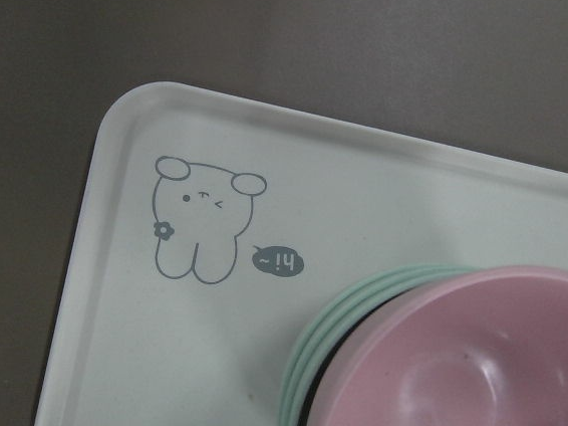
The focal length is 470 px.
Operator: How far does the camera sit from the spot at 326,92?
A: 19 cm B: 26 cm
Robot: B
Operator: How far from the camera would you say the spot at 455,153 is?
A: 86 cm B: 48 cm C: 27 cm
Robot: C
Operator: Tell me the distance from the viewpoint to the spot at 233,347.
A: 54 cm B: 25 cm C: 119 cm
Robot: B
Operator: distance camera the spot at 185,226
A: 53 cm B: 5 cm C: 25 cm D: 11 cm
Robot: C
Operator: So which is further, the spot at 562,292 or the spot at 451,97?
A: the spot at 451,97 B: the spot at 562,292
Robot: A
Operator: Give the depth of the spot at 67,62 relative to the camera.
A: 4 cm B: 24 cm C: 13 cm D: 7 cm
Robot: B
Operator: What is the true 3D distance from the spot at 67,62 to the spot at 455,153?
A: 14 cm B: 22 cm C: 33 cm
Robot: B
